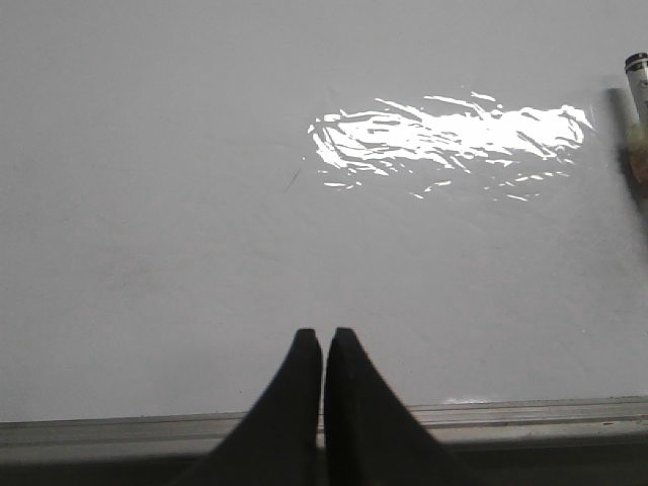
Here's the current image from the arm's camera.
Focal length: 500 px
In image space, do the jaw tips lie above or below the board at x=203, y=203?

below

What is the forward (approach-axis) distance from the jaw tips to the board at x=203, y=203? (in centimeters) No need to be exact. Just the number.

16

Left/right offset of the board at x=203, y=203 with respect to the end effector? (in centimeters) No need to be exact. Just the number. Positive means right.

-6

